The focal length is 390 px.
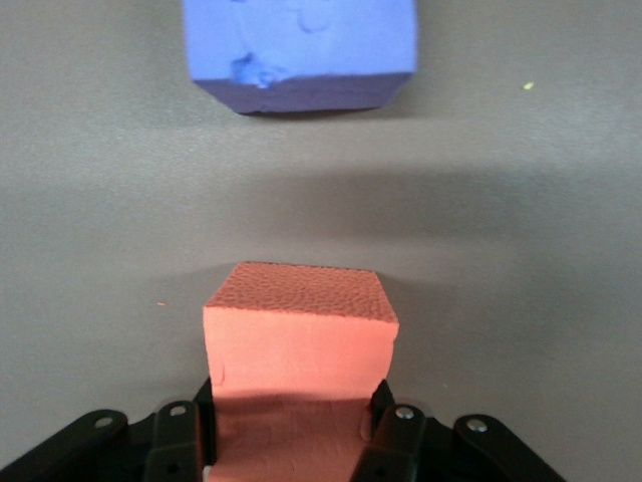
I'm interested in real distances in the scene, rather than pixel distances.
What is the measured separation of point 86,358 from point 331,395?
12.8 centimetres

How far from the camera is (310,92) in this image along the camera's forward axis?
0.124 m

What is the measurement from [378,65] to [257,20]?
0.110 feet

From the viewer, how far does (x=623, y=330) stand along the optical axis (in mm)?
179

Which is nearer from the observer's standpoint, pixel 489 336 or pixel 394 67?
pixel 394 67

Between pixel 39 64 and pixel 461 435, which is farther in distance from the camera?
pixel 39 64

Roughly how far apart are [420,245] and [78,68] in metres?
0.160

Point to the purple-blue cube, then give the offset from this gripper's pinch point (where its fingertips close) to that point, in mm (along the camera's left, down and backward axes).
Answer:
(300, 51), offset (-4, -113, 62)

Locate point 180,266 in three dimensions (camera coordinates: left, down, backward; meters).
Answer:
(0.064, 0.009, -0.172)

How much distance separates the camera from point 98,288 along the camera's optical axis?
0.570 ft

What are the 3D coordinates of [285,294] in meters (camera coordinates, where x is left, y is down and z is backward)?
(0.013, 0.016, -0.127)

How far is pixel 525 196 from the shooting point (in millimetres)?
167

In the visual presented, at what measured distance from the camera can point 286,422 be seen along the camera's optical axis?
0.122 m

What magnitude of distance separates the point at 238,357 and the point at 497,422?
3.05 inches

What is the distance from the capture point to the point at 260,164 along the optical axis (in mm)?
164

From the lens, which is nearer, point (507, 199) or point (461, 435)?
point (461, 435)

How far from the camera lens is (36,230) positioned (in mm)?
169

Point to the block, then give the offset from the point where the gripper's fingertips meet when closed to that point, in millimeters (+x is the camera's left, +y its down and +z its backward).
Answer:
[298,336], offset (-3, -36, 51)

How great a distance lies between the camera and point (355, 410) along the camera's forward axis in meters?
0.123
